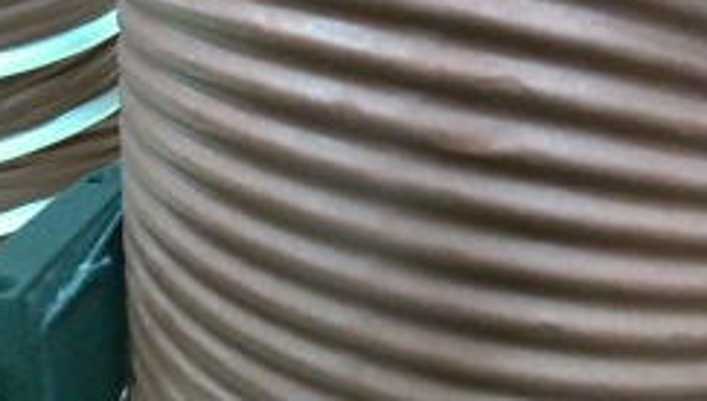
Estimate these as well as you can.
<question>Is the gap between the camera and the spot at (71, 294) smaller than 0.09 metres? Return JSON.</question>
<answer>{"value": true}</answer>
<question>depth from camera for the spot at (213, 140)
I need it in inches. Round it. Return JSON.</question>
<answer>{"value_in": 2}</answer>
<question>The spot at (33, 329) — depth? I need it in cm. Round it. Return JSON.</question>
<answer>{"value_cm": 6}</answer>
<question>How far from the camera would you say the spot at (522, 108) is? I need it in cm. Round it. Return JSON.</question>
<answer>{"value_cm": 5}</answer>
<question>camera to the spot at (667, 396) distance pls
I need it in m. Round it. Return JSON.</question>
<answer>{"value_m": 0.06}</answer>
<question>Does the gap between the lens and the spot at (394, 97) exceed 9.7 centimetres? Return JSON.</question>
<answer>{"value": false}</answer>
